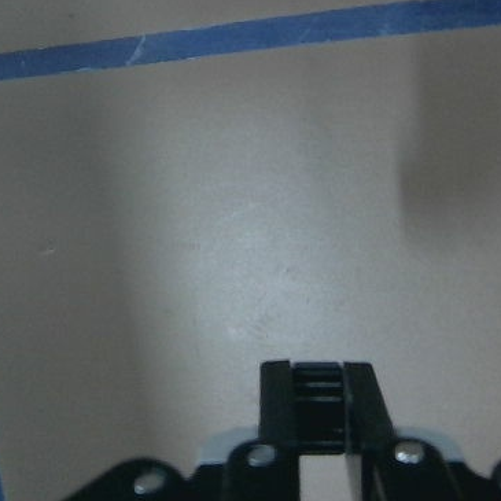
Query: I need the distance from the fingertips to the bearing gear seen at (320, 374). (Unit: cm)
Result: About 1.3 cm
